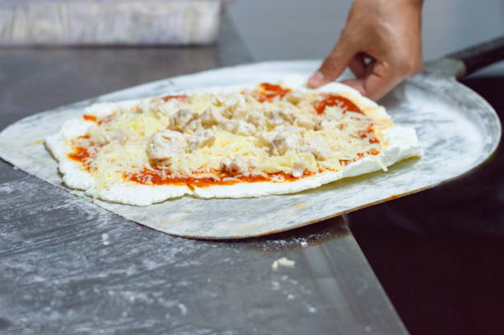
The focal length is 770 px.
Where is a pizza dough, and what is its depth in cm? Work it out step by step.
Position in the image: (240, 188)
Opposite edges: (59, 162), (415, 139)
Size in pixels = √((415 - 59)² + (162 - 139)²) = 357 px
Actual size ≈ 31.7 cm
Depth = focal length · actual size / size in pixels = 770 · 31.7 / 357 = 68.4 cm
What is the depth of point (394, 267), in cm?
79.9
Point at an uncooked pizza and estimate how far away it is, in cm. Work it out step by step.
Position in the image: (227, 143)
Opposite edges: (53, 153), (412, 130)
Size in pixels = √((412 - 53)² + (153 - 130)²) = 360 px
Actual size ≈ 33.8 cm
Depth = focal length · actual size / size in pixels = 770 · 33.8 / 360 = 72.3 cm
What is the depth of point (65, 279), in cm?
55.7
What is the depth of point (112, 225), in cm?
61.9
